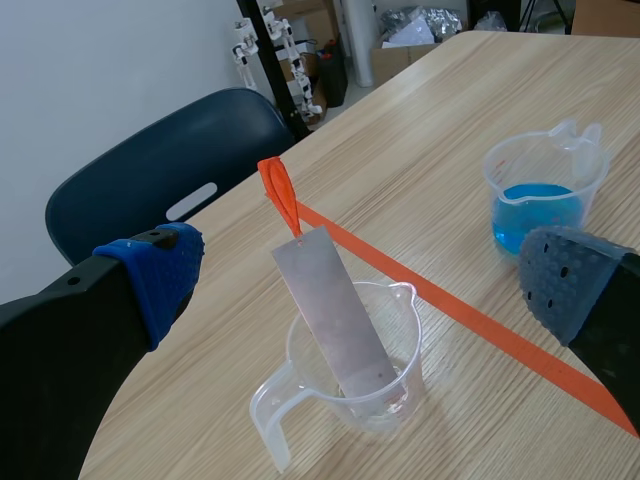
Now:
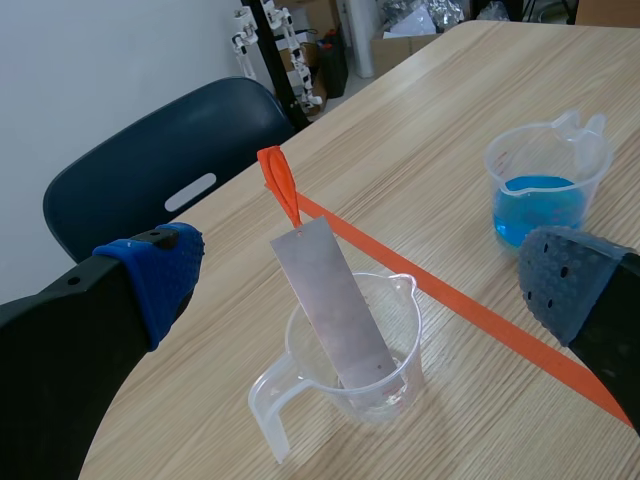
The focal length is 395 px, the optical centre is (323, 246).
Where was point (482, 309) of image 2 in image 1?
[482, 317]
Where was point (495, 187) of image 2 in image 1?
[493, 195]
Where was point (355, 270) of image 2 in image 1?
[355, 279]
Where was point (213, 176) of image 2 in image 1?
[214, 186]
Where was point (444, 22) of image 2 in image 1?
[442, 32]
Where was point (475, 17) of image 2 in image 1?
[472, 27]
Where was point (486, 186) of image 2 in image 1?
[485, 194]
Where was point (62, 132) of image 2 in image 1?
[64, 143]
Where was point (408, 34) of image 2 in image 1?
[407, 44]
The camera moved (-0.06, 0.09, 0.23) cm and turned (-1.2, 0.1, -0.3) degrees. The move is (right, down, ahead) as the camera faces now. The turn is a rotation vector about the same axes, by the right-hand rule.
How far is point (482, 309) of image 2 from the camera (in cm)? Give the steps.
Same point in image 1: (482, 317)
Lens distortion: small
Corrected for the turn = (482, 317) rotated by (1.2, -0.1, 0.3) degrees = (480, 309)
Disparity in x = 480 − 482 = -2 px, too small to triangulate
Depth ≈ 34.0 cm
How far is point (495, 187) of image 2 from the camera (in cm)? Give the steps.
Same point in image 1: (493, 195)
Lens distortion: small
Corrected for the turn = (493, 195) rotated by (1.2, -0.1, 0.3) degrees = (493, 187)
Disparity in x = 493 − 495 = -2 px, too small to triangulate
Depth ≈ 33.4 cm
